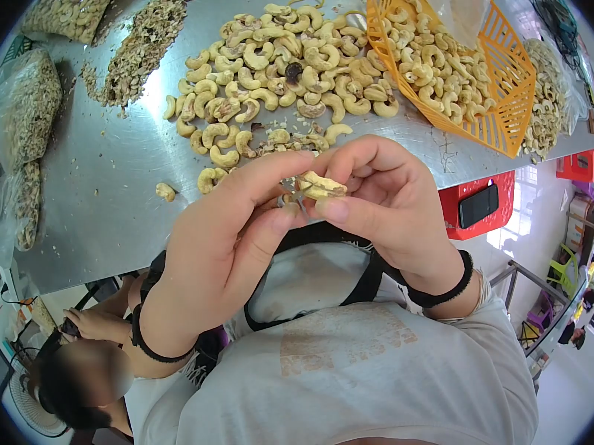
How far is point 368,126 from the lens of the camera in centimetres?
19.9

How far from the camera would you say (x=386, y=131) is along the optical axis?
20.2cm

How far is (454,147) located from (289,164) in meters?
0.222

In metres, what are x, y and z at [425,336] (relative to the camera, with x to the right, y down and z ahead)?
(0.108, 0.097, 0.153)

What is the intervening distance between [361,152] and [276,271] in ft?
0.731

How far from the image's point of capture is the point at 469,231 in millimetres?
492

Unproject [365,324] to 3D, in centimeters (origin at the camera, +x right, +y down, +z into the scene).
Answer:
(6.2, 9.3, 18.7)

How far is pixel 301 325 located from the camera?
8.52 inches

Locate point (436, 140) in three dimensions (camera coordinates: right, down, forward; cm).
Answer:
(15.3, -9.1, 20.6)

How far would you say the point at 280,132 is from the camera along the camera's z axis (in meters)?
0.189

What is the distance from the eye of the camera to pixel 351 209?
110mm

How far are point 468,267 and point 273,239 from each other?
18.5 cm

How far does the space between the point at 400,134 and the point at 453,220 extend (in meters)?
0.417

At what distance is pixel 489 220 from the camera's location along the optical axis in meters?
0.492

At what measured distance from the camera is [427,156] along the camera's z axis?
8.31 inches

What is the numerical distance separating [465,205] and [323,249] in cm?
40.1

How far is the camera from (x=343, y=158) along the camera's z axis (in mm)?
115
